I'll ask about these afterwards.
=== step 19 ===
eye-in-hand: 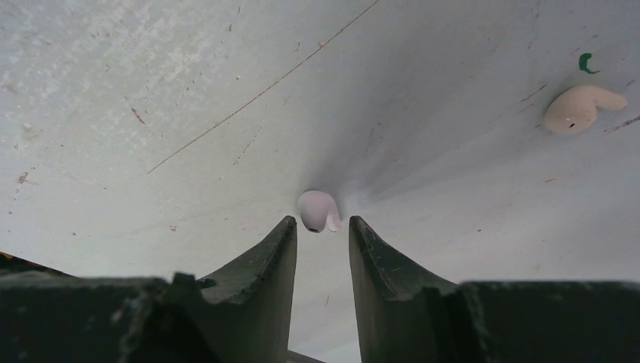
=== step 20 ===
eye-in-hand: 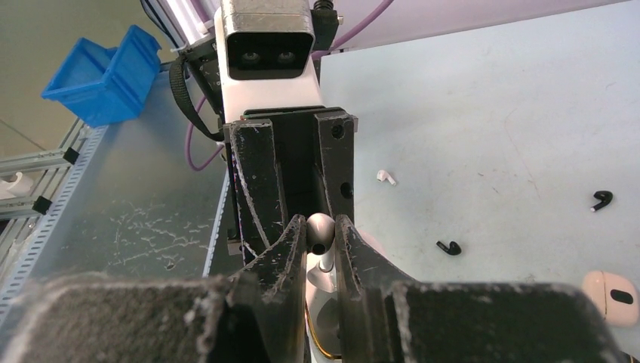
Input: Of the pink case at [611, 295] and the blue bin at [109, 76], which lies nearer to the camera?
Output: the pink case
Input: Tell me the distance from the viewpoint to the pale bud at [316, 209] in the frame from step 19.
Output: 14.8 cm
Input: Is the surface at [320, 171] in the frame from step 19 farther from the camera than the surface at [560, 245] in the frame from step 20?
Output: no
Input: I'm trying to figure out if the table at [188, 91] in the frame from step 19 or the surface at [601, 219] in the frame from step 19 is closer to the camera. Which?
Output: the table at [188, 91] in the frame from step 19
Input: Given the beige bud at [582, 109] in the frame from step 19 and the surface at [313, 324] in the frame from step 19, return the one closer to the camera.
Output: the beige bud at [582, 109] in the frame from step 19
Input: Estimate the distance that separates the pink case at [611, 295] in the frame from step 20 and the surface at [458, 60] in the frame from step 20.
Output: 44.5 cm
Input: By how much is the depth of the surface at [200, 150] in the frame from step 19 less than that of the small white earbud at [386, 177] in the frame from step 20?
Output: 36.7 cm
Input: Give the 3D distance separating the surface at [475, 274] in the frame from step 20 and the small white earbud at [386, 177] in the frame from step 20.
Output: 17.9 cm
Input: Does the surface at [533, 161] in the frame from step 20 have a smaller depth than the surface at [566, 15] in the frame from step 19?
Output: no
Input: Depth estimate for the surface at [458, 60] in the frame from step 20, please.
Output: 60.8 cm
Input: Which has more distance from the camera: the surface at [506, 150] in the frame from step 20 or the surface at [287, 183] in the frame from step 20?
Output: the surface at [506, 150] in the frame from step 20
